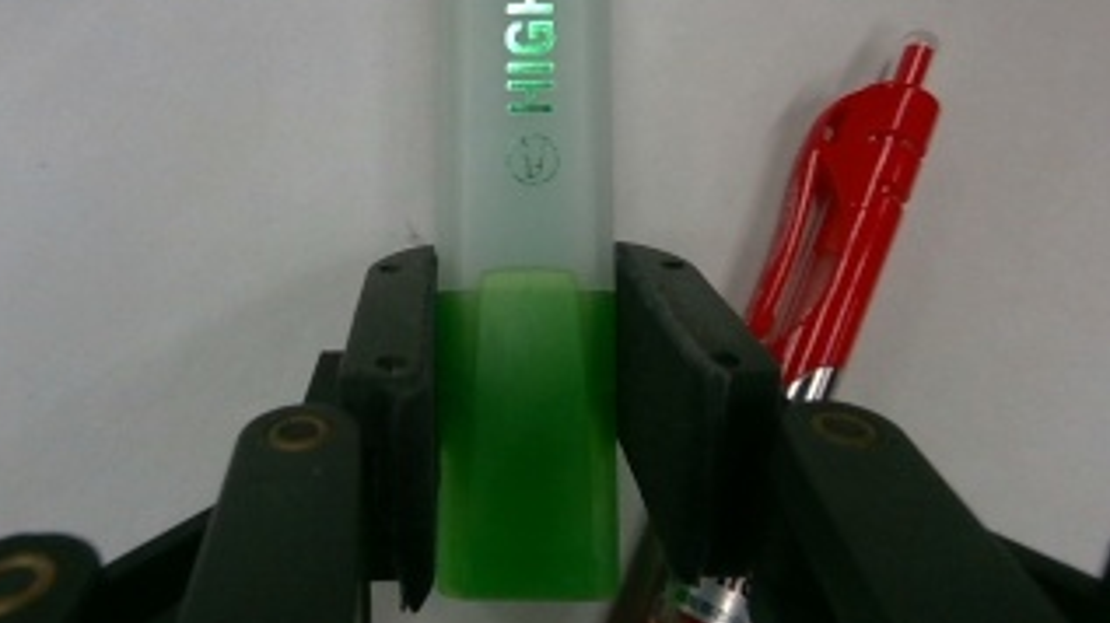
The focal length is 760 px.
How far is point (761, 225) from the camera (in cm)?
11.8
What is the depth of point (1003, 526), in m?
0.113
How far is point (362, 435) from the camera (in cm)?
7.1
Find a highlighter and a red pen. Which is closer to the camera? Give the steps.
Highlighter: at (526, 309), depth ~ 8.5 cm
Red pen: at (866, 141), depth ~ 11.0 cm
Compare the depths: 8.5 < 11.0
Answer: highlighter
